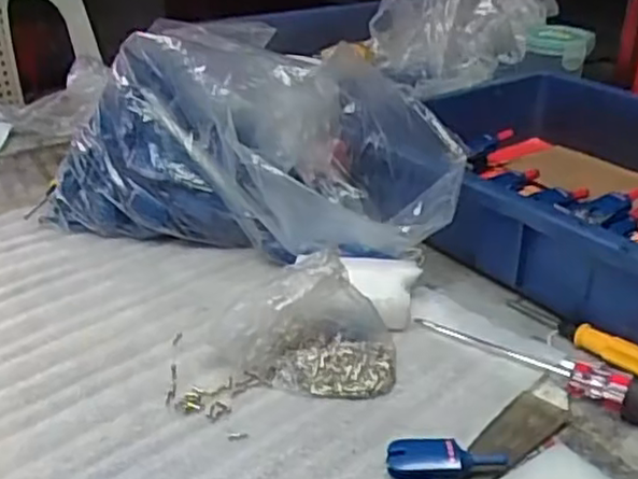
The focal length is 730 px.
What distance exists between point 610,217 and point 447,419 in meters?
0.267

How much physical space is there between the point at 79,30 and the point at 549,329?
111.1 cm

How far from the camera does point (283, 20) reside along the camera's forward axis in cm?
100.2

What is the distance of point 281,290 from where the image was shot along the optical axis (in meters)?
0.417

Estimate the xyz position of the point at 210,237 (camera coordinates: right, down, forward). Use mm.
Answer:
(-83, -2, 553)

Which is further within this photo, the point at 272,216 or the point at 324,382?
the point at 272,216

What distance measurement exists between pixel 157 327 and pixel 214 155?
0.436 feet

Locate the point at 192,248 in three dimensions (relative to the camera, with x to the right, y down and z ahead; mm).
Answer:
(-98, 7, 559)

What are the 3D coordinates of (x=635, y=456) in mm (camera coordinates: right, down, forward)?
(165, 113, 386)

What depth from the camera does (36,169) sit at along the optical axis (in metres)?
0.698

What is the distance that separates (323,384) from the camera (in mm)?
417

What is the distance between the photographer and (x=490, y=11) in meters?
0.790

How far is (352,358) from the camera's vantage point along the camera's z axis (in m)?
0.427

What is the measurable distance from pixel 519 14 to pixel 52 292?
2.163 ft

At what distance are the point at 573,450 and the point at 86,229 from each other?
39.0 cm

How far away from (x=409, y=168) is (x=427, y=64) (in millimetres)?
244

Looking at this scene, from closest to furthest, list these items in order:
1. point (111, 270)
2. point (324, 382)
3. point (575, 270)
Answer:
point (324, 382), point (575, 270), point (111, 270)

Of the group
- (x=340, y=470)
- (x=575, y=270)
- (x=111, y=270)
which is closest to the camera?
(x=340, y=470)

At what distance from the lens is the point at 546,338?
47.4 centimetres

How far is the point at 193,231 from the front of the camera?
554 millimetres

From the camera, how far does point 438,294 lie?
51.4cm
